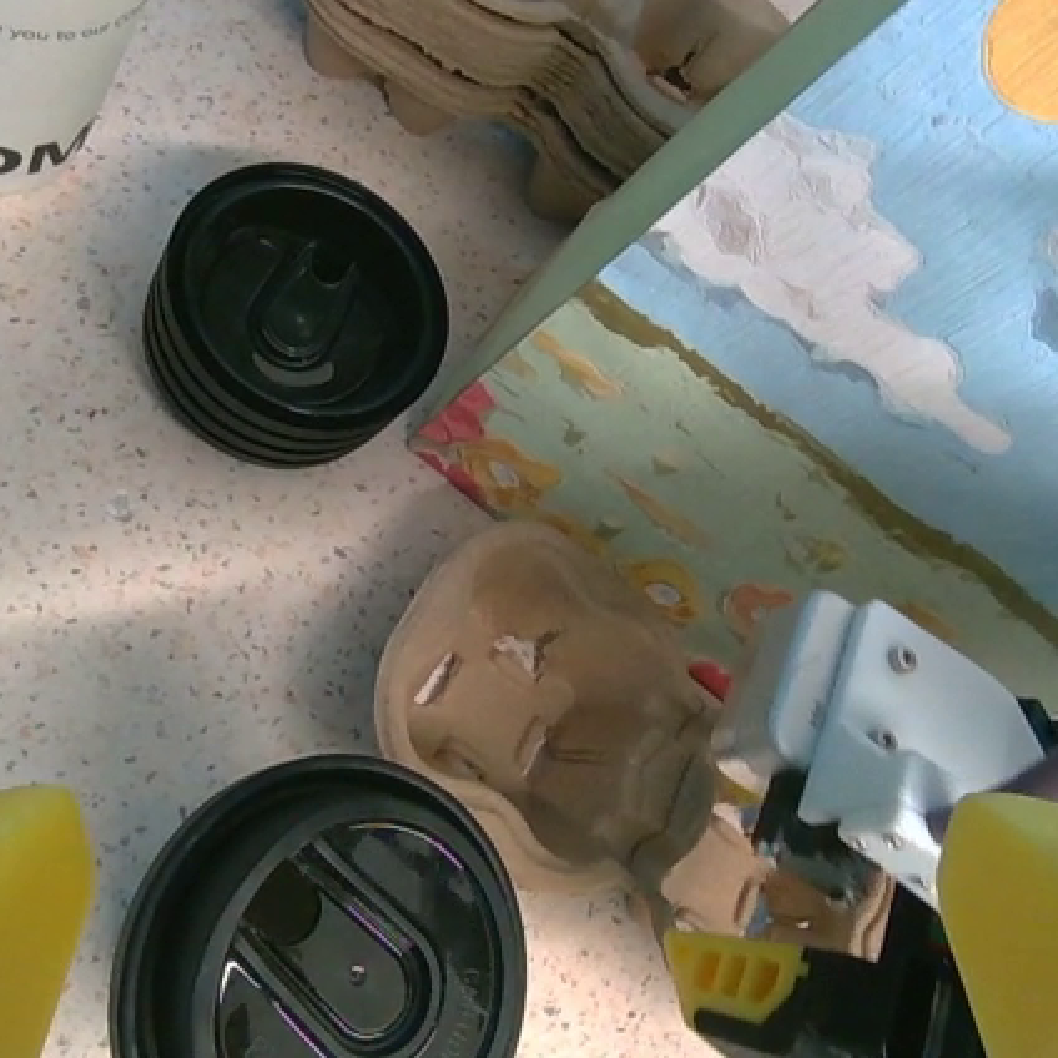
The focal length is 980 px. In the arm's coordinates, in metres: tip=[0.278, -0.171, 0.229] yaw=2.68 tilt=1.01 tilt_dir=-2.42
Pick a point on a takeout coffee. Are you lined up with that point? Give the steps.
Takeout coffee: pixel (320, 922)
Spot straight below the gripper: (190, 876)
Gap right in the picture: about 0.026 m
Gap up in the picture: about -0.007 m
Picture right, in the arm's axes = (cos(yaw), sin(yaw)) = (cos(2.68), sin(2.68)) = (-0.895, 0.445)
Picture up, in the arm's axes = (-sin(yaw), cos(yaw)) = (-0.445, -0.895)
Move = gap right * picture right + gap up * picture up = 0.026 * (-0.895, 0.445) + (-0.007) * (-0.445, -0.895) = (-0.020, 0.018) m
New position = tip + move = (0.278, -0.171) + (-0.020, 0.018) = (0.258, -0.153) m
Distance to move = sqrt((-0.020)^2 + 0.018^2) = 0.027 m
Lined up (within 0.02 m)? 0.027 >= 0.02, so no
